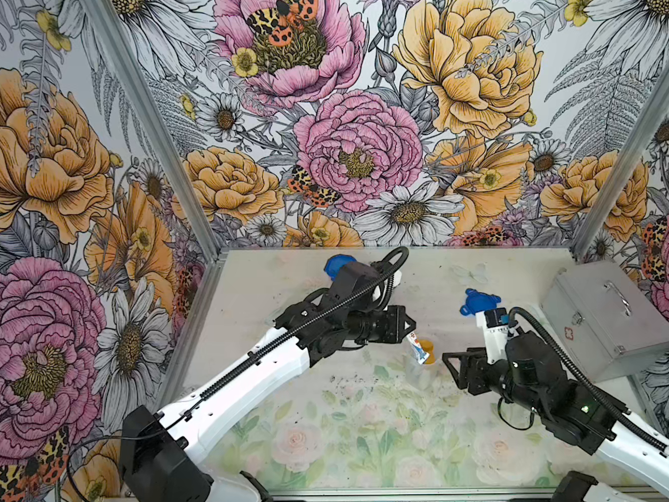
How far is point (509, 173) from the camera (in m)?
1.06
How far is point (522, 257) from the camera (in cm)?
125.5
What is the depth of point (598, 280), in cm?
94.9
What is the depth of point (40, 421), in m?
0.64
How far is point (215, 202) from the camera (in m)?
1.14
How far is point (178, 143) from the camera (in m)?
0.99
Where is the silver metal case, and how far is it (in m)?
(601, 303), 0.935 m
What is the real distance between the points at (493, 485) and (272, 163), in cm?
94.3
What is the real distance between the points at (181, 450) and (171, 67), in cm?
83.9
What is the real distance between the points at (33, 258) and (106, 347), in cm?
24.3
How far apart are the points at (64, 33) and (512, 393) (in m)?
0.99
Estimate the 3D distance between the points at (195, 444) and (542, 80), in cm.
97.9
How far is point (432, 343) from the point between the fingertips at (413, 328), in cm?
14.6
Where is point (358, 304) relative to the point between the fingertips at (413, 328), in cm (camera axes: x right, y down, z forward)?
-9.7, -5.5, -15.9
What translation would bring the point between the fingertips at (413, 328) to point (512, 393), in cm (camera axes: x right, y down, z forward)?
14.5, 8.7, -14.3
